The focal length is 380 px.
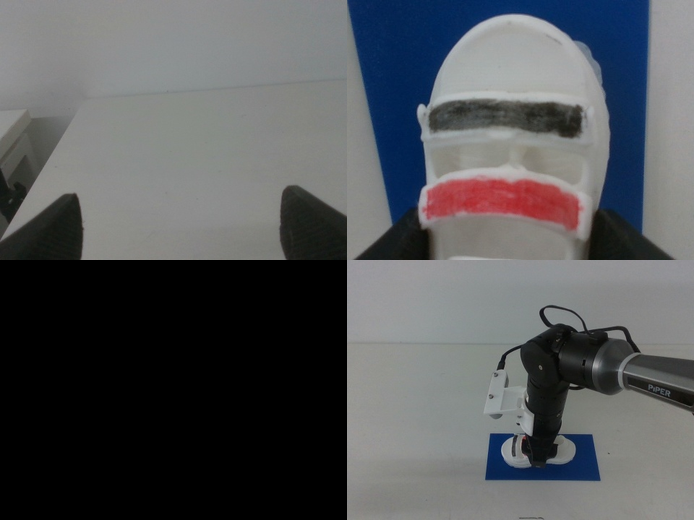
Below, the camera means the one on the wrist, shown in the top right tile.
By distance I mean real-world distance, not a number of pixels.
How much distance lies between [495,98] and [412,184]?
0.065 metres

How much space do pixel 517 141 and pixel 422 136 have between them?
2.7cm

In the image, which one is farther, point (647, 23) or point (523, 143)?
point (647, 23)

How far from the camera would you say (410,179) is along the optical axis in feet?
0.456

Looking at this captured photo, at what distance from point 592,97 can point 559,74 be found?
25 millimetres

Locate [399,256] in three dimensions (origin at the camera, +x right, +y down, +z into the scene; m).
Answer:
(-0.027, 0.029, 0.083)

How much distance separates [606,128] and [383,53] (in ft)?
0.266

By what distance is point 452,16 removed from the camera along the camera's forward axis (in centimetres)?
12.6

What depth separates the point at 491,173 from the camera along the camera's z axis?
9.1 cm

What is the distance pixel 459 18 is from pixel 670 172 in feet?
0.327

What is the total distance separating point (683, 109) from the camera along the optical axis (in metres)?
0.148

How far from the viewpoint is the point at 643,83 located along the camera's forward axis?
141mm

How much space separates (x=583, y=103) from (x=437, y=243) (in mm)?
52

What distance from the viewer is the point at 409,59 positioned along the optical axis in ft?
0.417

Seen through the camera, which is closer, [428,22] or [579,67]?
[579,67]

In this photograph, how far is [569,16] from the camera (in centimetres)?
13.1

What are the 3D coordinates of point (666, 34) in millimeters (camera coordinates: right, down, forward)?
(50, -33, 138)

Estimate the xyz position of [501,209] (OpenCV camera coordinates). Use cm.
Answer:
(-0.4, 1.9, 8.8)

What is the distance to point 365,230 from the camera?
0.142 meters

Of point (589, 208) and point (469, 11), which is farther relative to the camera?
point (469, 11)

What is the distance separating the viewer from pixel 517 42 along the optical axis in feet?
0.326
